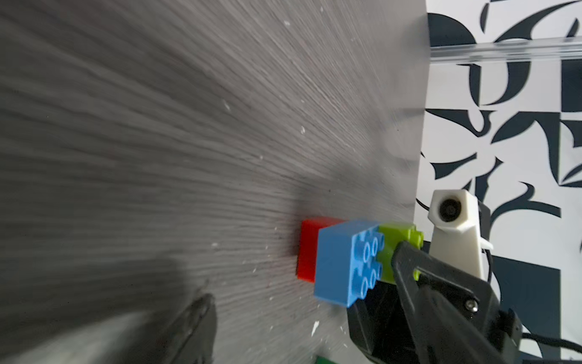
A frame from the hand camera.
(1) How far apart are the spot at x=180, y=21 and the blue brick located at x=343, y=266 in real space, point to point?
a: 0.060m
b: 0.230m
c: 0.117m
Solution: c
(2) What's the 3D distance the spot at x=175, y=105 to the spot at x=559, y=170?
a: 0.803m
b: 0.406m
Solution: a
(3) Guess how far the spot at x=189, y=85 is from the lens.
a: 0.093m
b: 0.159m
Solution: a
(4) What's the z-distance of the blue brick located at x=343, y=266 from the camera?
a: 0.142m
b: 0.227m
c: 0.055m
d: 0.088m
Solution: a
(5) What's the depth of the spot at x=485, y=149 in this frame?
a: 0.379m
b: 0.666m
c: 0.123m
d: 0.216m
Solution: b
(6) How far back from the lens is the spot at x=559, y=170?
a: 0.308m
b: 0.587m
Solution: b
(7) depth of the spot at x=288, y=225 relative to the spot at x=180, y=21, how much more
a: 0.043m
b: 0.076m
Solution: b
